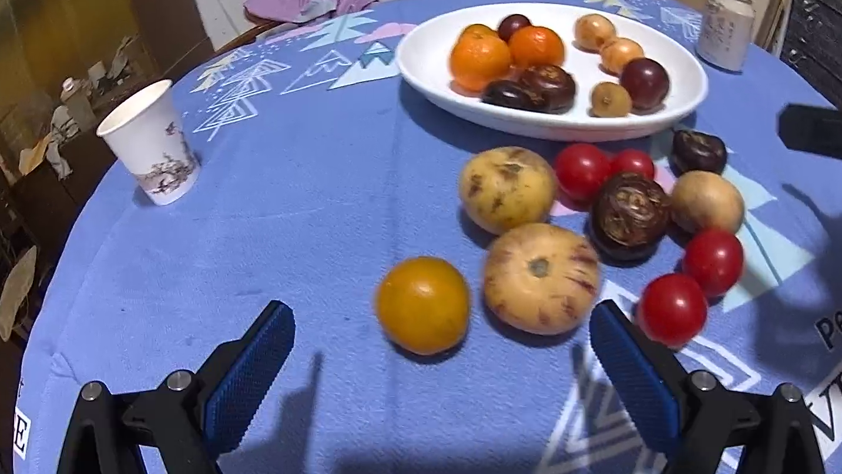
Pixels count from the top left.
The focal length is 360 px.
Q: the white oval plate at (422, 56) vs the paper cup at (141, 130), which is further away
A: white oval plate
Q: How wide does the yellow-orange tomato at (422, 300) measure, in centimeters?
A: 3.4
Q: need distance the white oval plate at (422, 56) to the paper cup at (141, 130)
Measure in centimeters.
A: 23.4
